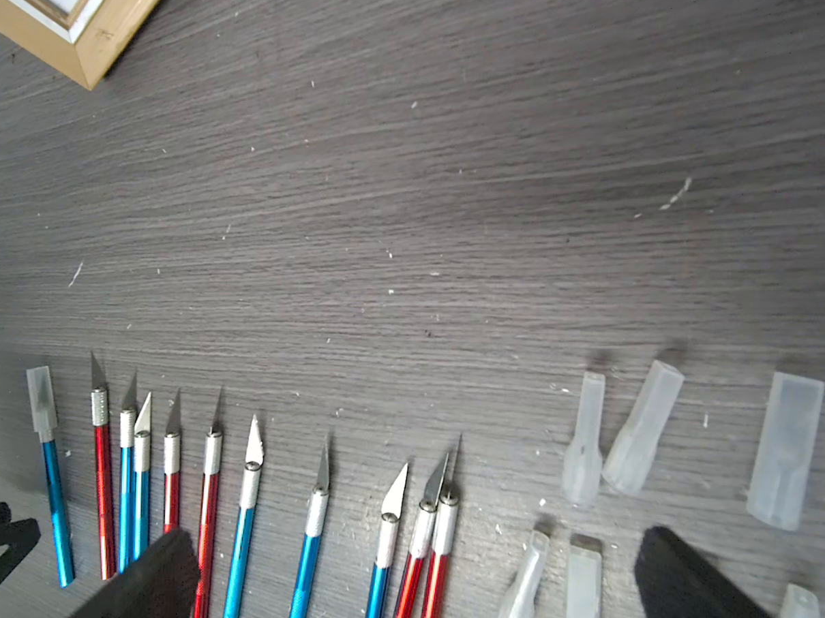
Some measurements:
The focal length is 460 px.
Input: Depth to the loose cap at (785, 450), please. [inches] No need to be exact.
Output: roughly 5 inches
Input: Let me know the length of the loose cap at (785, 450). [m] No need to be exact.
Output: roughly 0.04 meters
